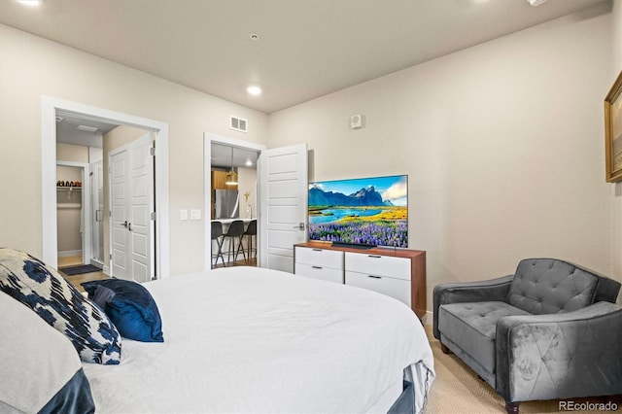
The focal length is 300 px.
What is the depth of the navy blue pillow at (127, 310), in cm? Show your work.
Edges: (105, 278), (159, 342)
Real size ≈ 35.1 cm
Size in pixels = √((159 − 105)² + (342 − 278)²) = 84 px
Depth = focal length × real size ÷ size in pixels = 300 × 35.1 ÷ 84 = 125.4 cm
